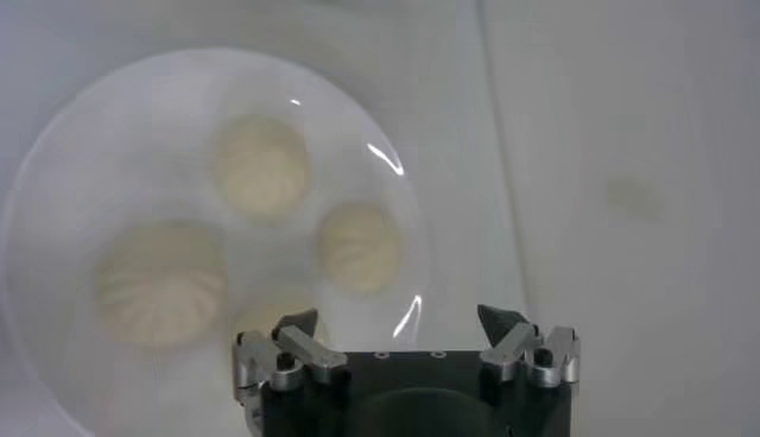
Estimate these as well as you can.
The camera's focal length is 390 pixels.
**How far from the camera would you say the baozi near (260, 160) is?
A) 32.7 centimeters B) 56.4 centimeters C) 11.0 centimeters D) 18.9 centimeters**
A)

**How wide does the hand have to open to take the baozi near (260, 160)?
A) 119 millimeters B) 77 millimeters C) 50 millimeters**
B)

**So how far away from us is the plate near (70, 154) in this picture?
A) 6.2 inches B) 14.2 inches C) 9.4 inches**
C)

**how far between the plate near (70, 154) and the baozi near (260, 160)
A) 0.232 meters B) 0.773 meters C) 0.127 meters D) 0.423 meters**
C)

